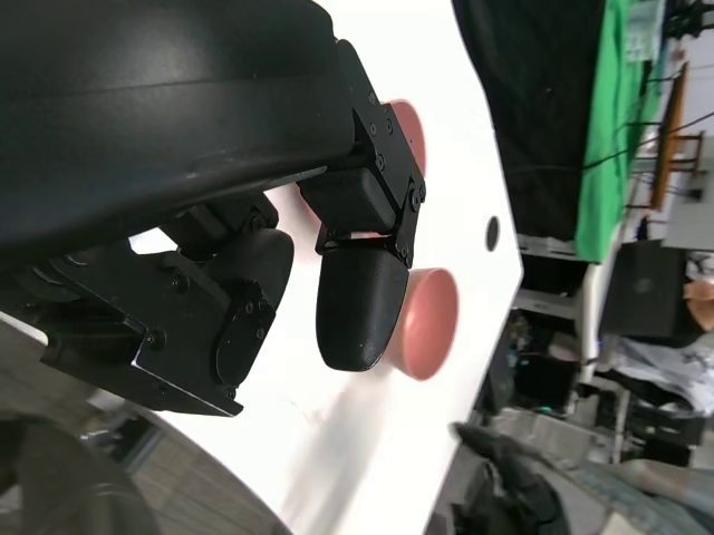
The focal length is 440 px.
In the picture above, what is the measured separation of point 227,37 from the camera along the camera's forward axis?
6.4cm

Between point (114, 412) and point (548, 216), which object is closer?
point (114, 412)

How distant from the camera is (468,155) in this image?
1.968 ft

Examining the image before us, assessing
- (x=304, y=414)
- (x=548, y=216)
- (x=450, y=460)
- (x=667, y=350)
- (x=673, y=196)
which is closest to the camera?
(x=304, y=414)

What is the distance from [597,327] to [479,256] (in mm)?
1003

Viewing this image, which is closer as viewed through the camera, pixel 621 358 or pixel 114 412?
pixel 114 412

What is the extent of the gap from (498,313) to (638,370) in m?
1.60

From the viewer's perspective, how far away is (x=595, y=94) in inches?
33.24

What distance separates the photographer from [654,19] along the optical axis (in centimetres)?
83.1

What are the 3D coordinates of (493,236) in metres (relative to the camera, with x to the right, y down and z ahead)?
(0.211, -0.050, 0.714)

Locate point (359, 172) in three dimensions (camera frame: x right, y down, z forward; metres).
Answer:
(-0.001, -0.024, 0.112)

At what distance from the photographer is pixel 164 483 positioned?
105.5 centimetres

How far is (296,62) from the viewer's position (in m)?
0.08

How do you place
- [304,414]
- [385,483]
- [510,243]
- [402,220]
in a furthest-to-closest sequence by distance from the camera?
[510,243] → [385,483] → [304,414] → [402,220]

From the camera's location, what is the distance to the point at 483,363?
76.4cm

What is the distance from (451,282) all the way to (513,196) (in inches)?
28.83

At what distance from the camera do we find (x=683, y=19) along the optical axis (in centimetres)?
102.5

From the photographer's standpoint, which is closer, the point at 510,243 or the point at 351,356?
the point at 351,356

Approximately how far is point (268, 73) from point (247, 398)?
0.30 meters

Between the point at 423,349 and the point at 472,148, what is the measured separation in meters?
0.29

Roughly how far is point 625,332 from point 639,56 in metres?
0.89

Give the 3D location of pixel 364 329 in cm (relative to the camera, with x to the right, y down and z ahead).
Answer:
(0.0, 1.9, 13.3)

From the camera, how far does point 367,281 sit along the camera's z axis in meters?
0.13
